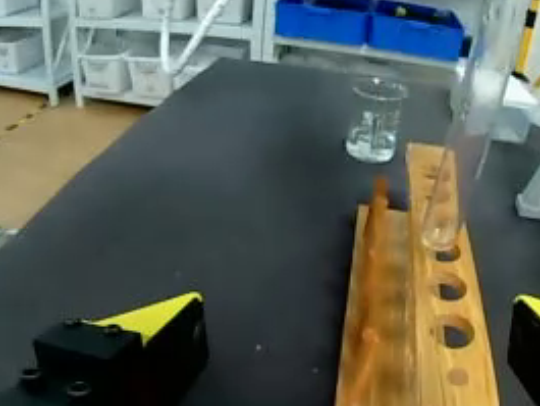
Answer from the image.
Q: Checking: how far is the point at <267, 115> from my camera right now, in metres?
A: The distance between the lens and the point at <267, 115> is 0.588 m.
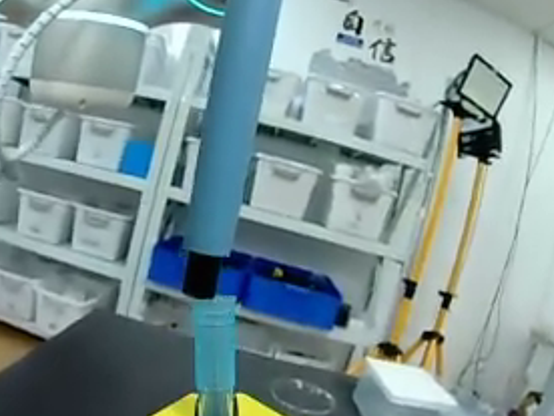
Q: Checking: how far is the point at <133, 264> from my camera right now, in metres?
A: The distance between the lens and the point at <133, 264> is 1.822 m.
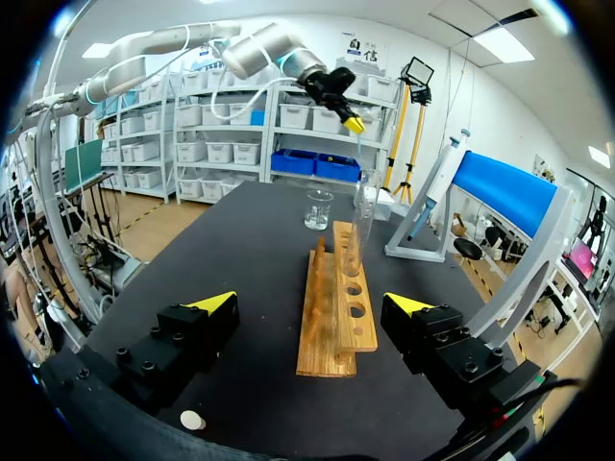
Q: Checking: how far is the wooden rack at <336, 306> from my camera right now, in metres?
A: The distance between the lens and the wooden rack at <336, 306> is 0.195 m.
